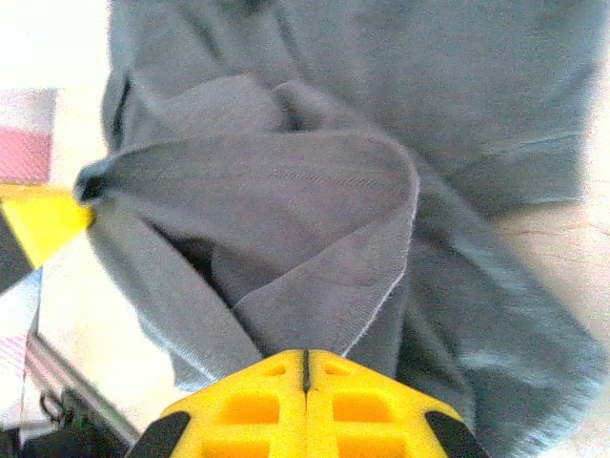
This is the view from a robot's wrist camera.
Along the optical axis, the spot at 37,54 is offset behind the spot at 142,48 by 4.4 in.
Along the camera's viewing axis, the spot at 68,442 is 16.4 in out.
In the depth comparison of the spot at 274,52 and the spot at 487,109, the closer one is the spot at 487,109.
